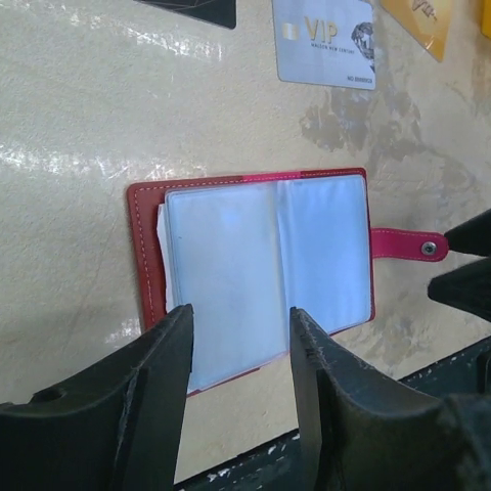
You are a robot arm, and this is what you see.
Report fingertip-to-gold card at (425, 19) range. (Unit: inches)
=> Approximately 11.0 in
